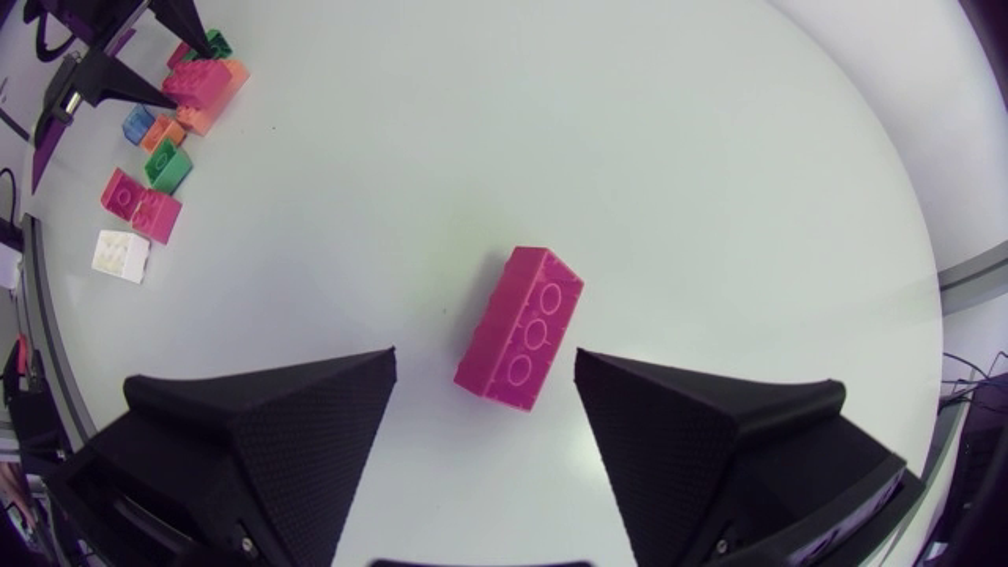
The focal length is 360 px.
Q1. Width across the big pink brick at x=509, y=356, please.
A1. about 0.03 metres

Q2. What's the real length of the big pink brick at x=509, y=356, longest dimension?
A2. about 0.06 metres

Q3. What's the range from the camera to the big pink brick at x=509, y=356?
A3. about 0.14 metres

